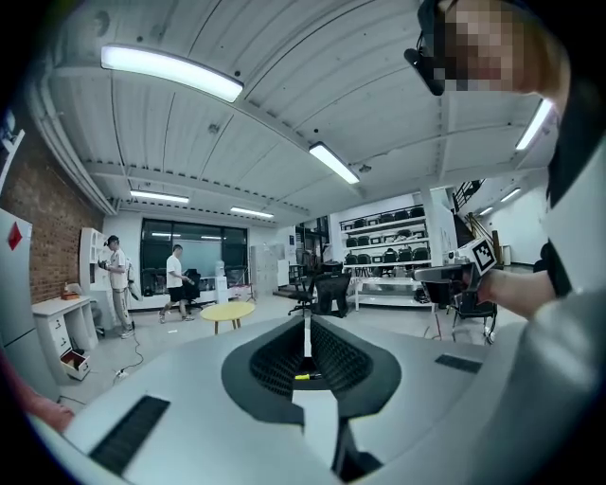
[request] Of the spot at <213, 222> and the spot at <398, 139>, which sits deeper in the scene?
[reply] The spot at <213, 222> is farther.
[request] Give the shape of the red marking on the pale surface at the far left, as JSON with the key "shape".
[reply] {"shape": "diamond"}
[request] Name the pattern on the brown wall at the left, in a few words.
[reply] Rows of bricks
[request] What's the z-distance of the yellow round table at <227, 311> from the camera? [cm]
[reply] Close to 141 cm.
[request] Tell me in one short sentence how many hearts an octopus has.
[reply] An octopus has three hearts.
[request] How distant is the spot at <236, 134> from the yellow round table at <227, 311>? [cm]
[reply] Somewhere around 226 cm.
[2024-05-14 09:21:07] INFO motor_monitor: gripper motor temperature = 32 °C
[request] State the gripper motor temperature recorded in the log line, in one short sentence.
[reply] The gripper motor temperature was 32 °C.
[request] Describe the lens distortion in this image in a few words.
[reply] Strong wide-angle fisheye distortion
